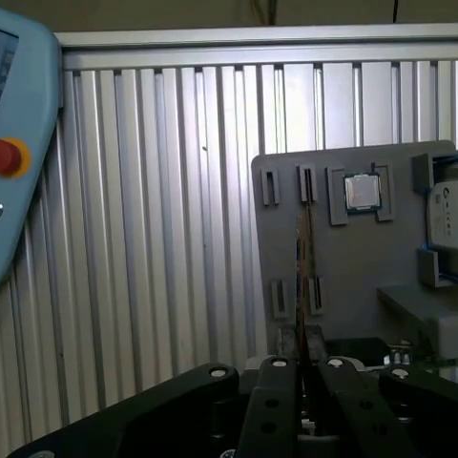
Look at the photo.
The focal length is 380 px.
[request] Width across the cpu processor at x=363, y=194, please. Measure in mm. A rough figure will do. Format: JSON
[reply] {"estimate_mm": 33}
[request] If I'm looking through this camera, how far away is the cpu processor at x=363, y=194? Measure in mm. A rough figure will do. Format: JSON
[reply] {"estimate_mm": 363}
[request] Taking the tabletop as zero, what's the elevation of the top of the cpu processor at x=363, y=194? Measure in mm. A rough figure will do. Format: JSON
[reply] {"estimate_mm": 21}
